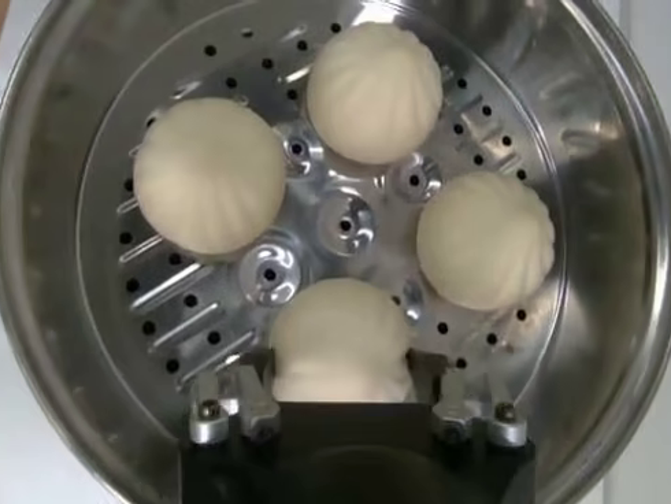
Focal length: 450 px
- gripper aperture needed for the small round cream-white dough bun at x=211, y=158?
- 6.7 cm
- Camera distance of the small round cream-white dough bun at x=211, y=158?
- 19.7 cm
